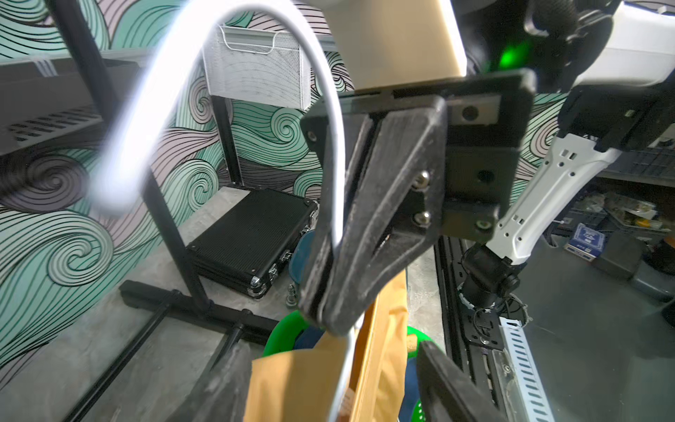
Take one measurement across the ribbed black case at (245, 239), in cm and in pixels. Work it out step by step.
Physical size ≈ 28.2 cm
Edge pixels: (218, 282), (278, 191)
Size in pixels = √((278 - 218)² + (282 - 191)²) = 109 px
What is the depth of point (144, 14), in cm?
50.3
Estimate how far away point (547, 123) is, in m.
0.576
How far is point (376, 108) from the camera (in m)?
0.102
